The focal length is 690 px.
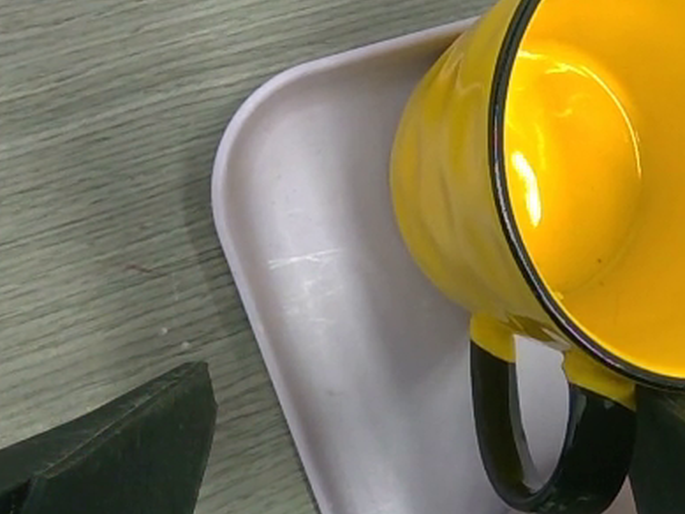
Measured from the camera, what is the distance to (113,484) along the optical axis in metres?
0.103

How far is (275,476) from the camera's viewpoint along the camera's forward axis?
0.192m

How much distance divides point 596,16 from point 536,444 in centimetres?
12.2

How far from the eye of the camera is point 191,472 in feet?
0.449

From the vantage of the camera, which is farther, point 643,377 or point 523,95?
point 523,95

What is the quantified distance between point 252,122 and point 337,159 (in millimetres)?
25

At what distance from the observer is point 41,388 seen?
0.592 feet

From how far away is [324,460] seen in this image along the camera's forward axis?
7.55 inches

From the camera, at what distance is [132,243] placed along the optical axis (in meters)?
0.184

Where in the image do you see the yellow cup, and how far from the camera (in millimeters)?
(671, 141), 179 millimeters

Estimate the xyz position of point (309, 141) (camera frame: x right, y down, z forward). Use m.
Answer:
(-0.008, -0.030, 0.188)

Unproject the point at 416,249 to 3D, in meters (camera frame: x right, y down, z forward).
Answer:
(0.020, -0.002, 0.180)

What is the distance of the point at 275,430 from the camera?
0.191 metres

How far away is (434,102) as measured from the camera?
0.146 m

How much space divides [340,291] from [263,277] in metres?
0.021

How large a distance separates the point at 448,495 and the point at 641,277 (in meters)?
0.084

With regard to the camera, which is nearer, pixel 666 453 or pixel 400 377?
pixel 666 453

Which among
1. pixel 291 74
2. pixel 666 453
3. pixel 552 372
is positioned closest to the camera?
pixel 666 453

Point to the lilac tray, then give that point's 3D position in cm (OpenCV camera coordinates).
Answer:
(319,317), at (-0.6, 1.7, 19.0)
